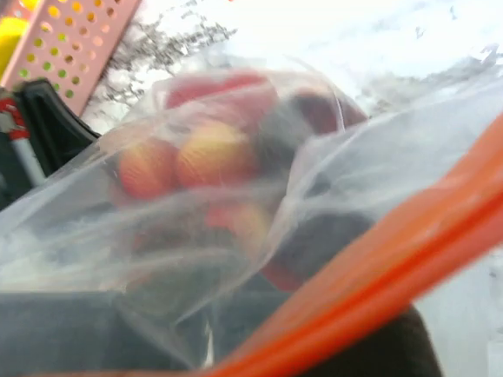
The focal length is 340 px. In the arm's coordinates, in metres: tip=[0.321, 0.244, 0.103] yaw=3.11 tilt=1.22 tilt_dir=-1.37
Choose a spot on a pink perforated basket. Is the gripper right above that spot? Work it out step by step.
Pink perforated basket: at (79, 21)
Where the gripper would land: (284, 249)
Gap right in the image ≈ -0.163 m
Gap up in the image ≈ 0.211 m
Image right, in the arm's axes = (cos(yaw), sin(yaw)) = (cos(3.11), sin(3.11)) = (-1.000, 0.032)
Image up, in the arm's axes = (-sin(yaw), cos(yaw)) = (-0.032, -1.000)
Move = gap right × image right + gap up × image up = -0.163 × (-1.000, 0.032) + 0.211 × (-0.032, -1.000) = (0.156, -0.216) m
Goal = tip + move = (0.321, 0.244) + (0.156, -0.216) = (0.477, 0.028) m
Distance to move = √(0.156² + (-0.216)²) = 0.266 m
Lined up (within 0.02 m)? 0.266 ≥ 0.02, so no
